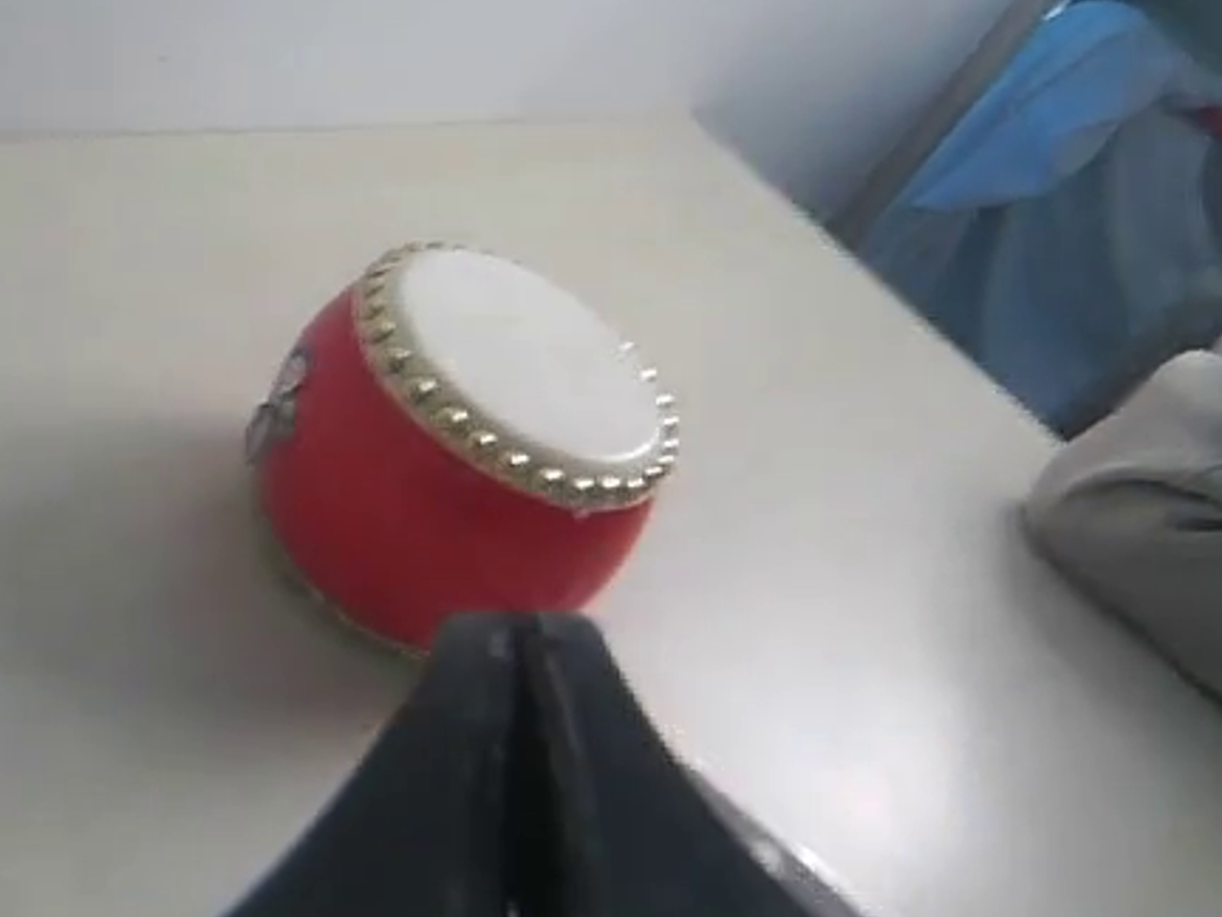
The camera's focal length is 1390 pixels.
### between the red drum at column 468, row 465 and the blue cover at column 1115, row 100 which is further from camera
The blue cover

